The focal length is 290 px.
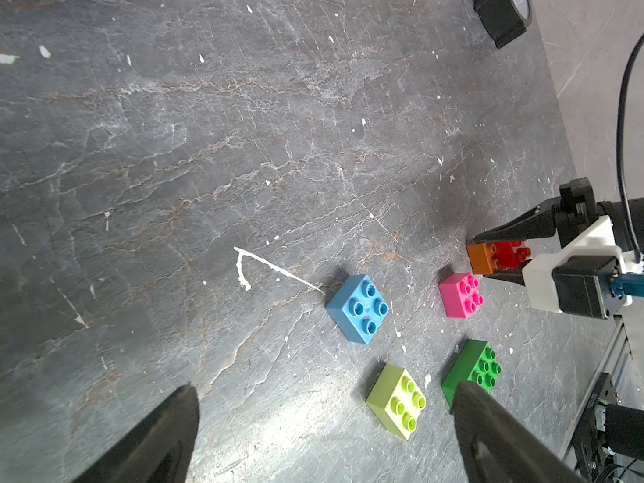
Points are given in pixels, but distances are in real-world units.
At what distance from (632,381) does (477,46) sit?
0.732m

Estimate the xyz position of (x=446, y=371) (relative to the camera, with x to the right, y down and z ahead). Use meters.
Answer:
(0.114, 0.112, 0.270)

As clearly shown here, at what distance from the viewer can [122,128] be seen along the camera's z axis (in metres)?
0.150

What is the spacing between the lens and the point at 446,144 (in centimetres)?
32.6

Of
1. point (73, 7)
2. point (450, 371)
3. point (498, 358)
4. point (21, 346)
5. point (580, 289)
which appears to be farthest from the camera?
point (498, 358)

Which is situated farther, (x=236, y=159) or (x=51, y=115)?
(x=236, y=159)

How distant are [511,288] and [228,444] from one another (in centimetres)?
35.9

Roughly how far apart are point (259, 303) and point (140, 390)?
68 millimetres

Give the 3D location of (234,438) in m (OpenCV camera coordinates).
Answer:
(-0.047, 0.099, 0.160)

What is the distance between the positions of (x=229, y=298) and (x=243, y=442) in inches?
2.88

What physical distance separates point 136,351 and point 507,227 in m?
0.320

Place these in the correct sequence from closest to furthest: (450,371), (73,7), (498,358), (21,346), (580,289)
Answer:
(21,346) → (73,7) → (580,289) → (450,371) → (498,358)

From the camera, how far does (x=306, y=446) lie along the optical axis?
18.3 cm

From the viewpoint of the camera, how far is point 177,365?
5.88 inches

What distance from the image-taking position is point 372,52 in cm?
27.3

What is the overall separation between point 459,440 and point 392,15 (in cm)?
34.8

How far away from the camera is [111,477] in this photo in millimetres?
66

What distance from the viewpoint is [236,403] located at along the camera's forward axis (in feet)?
0.534

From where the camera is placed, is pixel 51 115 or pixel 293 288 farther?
pixel 293 288

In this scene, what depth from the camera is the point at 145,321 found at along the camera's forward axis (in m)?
0.144

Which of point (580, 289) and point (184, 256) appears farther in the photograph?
point (580, 289)

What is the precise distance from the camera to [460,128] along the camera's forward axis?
0.350m

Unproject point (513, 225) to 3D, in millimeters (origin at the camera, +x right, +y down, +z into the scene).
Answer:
(185, -15, 281)
